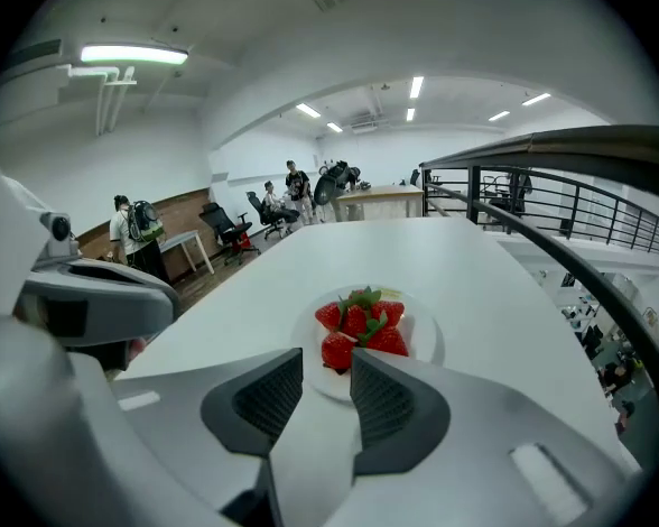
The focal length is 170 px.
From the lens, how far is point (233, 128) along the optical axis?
220.1 cm

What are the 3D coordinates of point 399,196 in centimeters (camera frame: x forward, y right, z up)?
(137.6, 61.5, 59.0)

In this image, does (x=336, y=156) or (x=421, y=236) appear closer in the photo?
(x=421, y=236)

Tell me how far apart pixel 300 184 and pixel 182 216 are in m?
2.39

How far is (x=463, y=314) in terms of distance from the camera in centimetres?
16.2

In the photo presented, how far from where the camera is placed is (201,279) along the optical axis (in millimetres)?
2397

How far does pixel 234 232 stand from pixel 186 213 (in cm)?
116.3

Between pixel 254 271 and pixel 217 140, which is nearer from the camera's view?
pixel 254 271

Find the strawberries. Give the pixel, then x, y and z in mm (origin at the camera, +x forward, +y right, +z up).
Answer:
(361, 330), at (145, 29, -60)

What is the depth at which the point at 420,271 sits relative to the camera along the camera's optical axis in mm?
255

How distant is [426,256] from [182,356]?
437 mm

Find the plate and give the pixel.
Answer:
[424, 336]

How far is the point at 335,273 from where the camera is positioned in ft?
1.00

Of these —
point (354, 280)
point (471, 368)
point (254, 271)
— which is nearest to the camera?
point (471, 368)

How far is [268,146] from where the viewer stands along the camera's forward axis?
4.07 meters

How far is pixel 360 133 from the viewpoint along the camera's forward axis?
18.086 ft

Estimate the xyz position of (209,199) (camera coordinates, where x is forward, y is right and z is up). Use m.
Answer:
(2.914, -2.446, 1.324)

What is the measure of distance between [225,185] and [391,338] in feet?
13.43

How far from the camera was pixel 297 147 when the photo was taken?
17.077 ft
